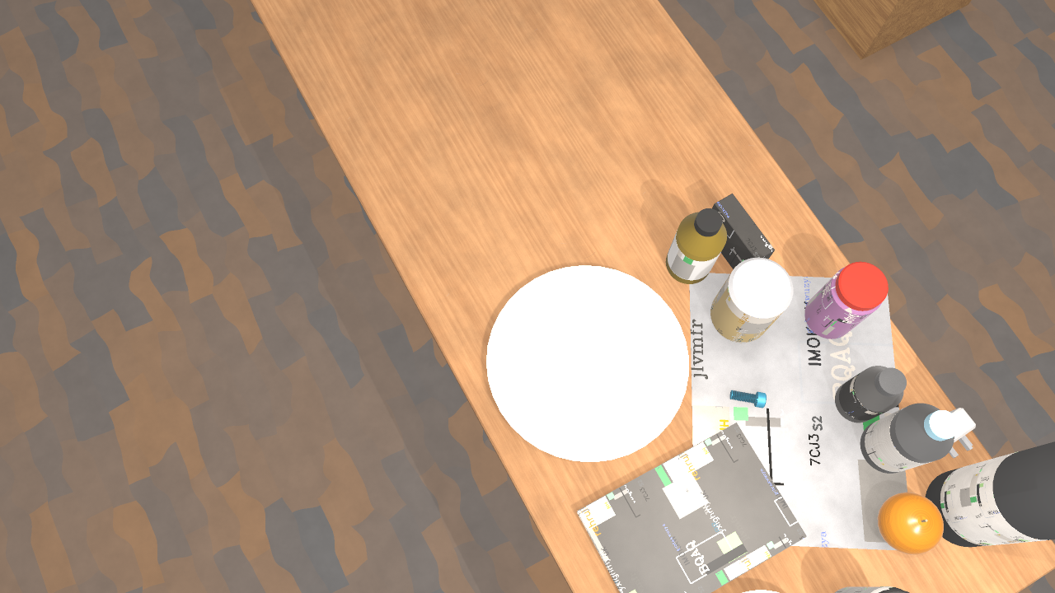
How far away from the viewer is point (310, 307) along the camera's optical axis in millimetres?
1846

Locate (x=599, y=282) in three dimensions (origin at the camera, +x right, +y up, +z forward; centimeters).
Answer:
(9.1, 1.7, 107.8)

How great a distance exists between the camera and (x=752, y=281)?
97.4cm

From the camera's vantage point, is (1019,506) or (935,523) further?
(935,523)

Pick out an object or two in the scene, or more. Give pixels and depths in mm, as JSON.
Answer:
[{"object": "plate", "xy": [588, 363], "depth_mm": 1053}]

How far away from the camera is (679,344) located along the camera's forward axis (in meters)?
1.049

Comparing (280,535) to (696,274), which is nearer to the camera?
(696,274)

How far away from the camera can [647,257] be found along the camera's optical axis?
110.2 cm

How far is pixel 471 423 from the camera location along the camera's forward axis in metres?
1.764

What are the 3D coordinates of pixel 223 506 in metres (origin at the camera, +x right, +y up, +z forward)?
(-0.608, -0.422, 1.710)

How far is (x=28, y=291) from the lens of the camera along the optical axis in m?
1.858

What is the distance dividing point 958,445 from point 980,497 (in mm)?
157

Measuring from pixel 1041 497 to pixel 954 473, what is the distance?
0.616 ft

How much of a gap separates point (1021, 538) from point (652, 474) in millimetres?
378

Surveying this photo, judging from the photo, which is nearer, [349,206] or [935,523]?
[935,523]

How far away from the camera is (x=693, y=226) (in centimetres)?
98.8

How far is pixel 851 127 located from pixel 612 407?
4.156 feet

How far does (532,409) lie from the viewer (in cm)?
102.8
